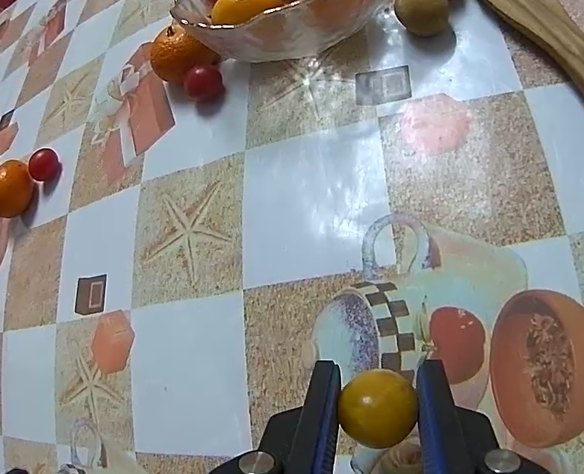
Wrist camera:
Comparing how far the small round yellow tomato @ x=379, y=408 and point x=476, y=433 are from the camera, the farther is the small round yellow tomato @ x=379, y=408.
The checkered counter @ x=461, y=198 lies at roughly 0.160 metres from the camera.
A straight line from point x=562, y=302 to point x=20, y=392 would be 0.282 metres long.
